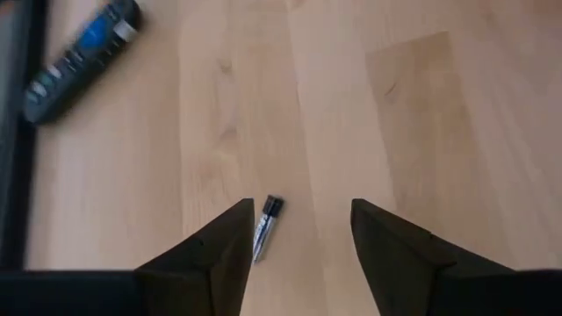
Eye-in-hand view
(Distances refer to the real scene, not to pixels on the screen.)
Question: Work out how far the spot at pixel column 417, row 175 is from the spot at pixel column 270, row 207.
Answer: 0.086m

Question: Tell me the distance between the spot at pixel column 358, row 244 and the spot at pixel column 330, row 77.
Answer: 0.117m

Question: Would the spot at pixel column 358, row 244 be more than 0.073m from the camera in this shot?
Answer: Yep

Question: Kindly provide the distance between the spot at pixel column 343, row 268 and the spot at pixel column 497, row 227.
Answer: 0.079m

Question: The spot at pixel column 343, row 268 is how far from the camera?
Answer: 0.157m

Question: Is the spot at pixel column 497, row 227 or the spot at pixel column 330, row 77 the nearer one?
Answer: The spot at pixel column 497, row 227

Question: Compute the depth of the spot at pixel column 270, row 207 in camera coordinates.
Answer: 0.173m

